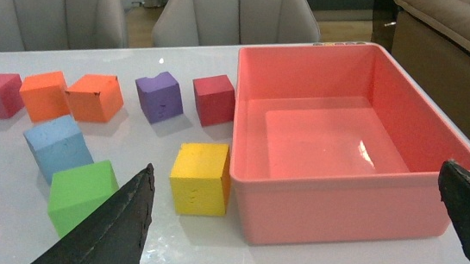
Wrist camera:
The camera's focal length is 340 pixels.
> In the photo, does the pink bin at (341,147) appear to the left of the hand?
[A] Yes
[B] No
B
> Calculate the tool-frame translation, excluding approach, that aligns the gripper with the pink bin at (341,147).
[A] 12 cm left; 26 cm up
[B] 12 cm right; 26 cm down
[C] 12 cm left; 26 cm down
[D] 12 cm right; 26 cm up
B
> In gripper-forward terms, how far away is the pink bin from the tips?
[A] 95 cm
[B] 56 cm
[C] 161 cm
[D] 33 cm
D
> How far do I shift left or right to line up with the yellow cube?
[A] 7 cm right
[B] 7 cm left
B
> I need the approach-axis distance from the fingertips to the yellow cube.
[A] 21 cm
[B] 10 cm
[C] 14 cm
A
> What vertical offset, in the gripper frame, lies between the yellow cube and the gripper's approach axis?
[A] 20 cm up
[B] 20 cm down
B
